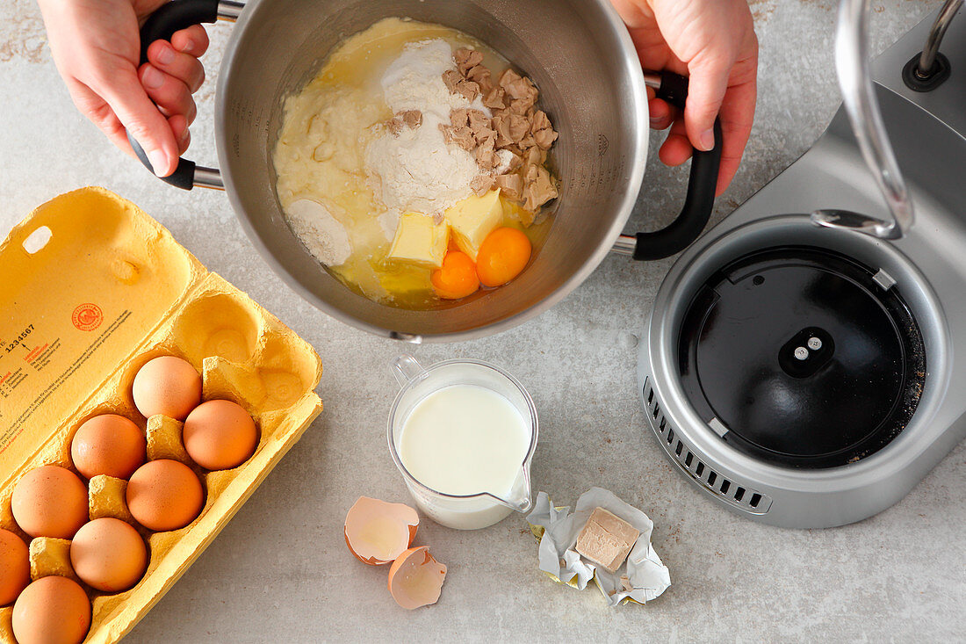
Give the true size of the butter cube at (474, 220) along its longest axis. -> Roughly 39mm.
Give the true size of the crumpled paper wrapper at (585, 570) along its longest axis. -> Roughly 95mm.
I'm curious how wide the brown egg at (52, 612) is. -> Roughly 43mm.
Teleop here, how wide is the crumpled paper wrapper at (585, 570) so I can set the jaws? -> Roughly 59mm.
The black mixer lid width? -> Roughly 153mm.
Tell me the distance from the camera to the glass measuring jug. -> Roughly 583mm.
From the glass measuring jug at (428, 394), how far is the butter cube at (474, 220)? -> Roughly 116mm.
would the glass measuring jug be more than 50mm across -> Yes.
